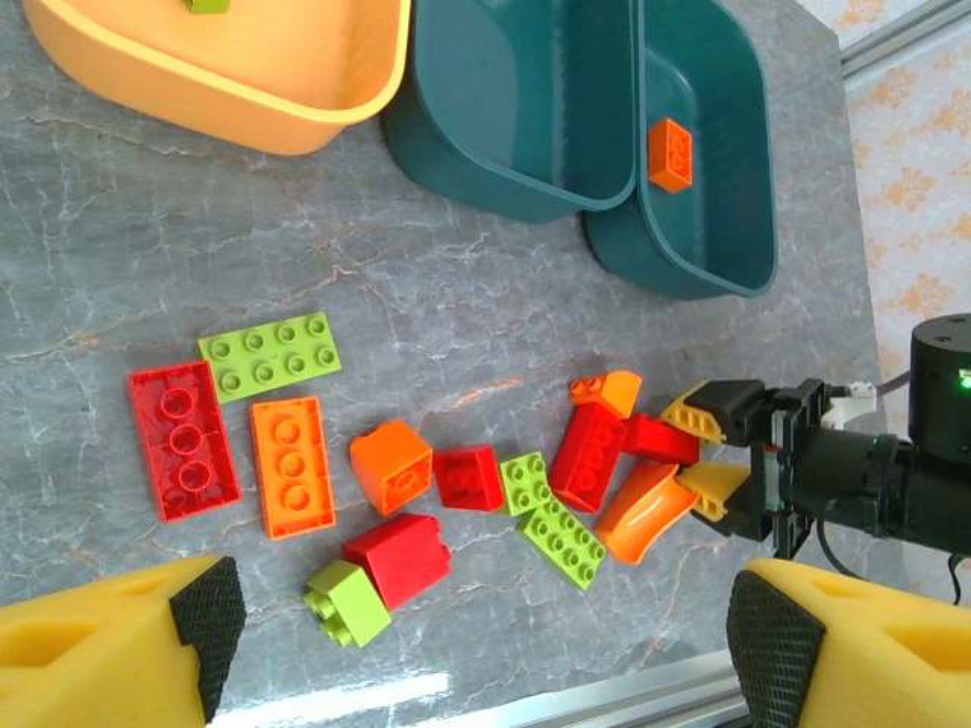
If the camera were level and pointing due south, would the lime green lego located at (258, 360) be toward the west or east? Return JSON.

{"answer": "east"}

Picture this frame reflected across its vertical center line. On which side of the lime green lego located at (258, 360), left or right, does the green brick located at (551, 527) land? Return JSON.

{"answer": "left"}

To widen the gap between the green brick located at (551, 527) and the red lego located at (173, 398) by moving only the red lego located at (173, 398), should it be shoved left or right in the image? Return JSON.

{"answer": "left"}

